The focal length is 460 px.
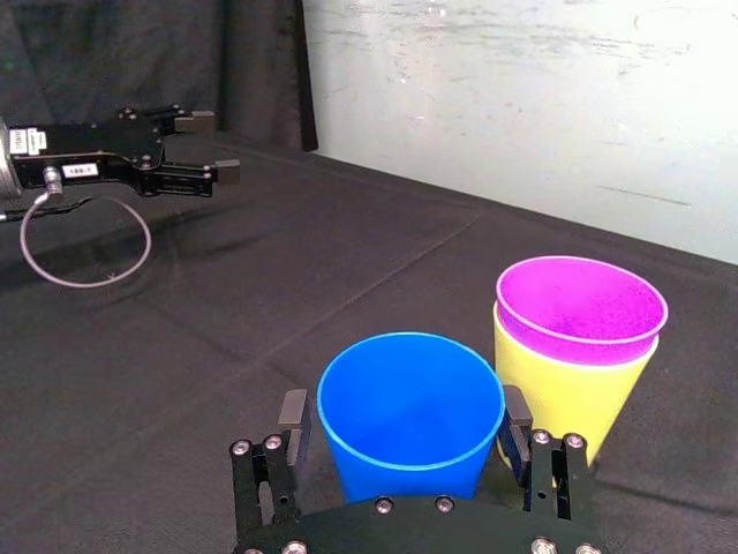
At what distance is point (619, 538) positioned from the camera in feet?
0.626

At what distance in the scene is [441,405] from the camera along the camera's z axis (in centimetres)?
18.9

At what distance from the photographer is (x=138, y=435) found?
24.2 centimetres

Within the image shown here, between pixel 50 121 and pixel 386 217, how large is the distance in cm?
54.3

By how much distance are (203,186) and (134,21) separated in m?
0.520

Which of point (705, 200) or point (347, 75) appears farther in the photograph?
point (347, 75)

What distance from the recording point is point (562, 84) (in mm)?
660

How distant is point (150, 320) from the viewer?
13.06 inches

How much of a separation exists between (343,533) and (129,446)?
17.2 centimetres

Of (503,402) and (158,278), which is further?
(158,278)

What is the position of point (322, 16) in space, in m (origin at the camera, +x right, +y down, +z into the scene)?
(-0.105, -0.549, 0.925)

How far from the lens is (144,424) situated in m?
0.249

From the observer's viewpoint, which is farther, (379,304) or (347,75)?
(347,75)

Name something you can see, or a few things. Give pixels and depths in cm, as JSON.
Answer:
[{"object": "blue cup", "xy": [408, 416], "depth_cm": 19.9}]

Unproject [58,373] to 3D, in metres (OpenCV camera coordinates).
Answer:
(-0.200, 0.056, 0.285)

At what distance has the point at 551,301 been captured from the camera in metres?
0.214

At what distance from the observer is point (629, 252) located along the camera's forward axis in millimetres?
403

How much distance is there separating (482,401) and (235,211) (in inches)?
15.94
